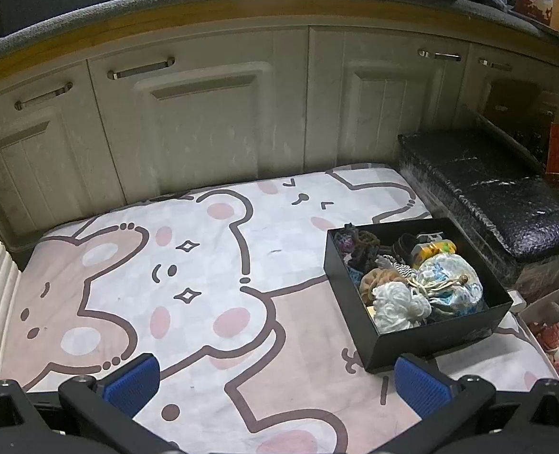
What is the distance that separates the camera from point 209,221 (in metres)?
0.583

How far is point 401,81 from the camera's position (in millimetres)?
620

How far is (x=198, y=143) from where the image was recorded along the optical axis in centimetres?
60.3

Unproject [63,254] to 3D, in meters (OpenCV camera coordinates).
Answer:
(-0.375, 0.037, 0.536)

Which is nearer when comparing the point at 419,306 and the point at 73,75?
the point at 419,306

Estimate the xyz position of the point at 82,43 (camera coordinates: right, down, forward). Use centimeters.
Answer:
(-27.5, -27.2, 40.4)

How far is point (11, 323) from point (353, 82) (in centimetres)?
70.8

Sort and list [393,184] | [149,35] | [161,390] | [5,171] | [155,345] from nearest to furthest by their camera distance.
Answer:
[161,390], [155,345], [149,35], [5,171], [393,184]

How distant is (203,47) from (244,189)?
10.49 inches

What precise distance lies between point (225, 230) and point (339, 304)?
0.225m

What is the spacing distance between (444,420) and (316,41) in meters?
0.585

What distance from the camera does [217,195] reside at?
0.634m

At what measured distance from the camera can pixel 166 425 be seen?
320mm

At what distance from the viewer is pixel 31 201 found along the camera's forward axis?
0.553m

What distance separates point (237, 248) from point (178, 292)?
0.372 ft

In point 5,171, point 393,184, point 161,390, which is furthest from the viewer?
point 393,184

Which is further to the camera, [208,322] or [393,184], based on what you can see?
[393,184]

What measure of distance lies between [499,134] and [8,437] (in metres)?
0.783

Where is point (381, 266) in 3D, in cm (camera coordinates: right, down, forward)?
(12.9, 4.8, 43.6)

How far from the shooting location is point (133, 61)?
47.3 cm

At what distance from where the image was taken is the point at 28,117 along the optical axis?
459mm

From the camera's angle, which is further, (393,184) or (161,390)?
(393,184)

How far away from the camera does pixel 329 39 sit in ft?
1.756
